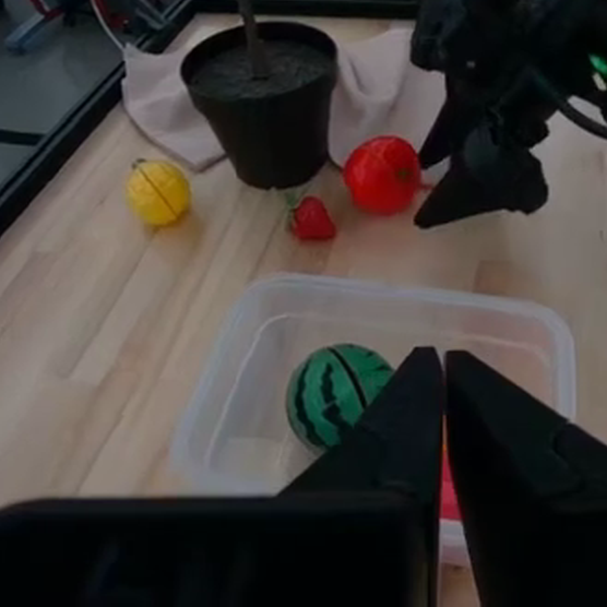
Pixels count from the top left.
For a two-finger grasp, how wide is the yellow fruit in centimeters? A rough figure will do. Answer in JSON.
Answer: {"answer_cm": 5}
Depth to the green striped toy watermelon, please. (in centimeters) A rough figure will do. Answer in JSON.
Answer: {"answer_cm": 31}
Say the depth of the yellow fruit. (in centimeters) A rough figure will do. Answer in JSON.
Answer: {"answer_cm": 46}
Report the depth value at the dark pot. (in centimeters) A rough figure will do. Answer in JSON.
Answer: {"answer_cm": 45}
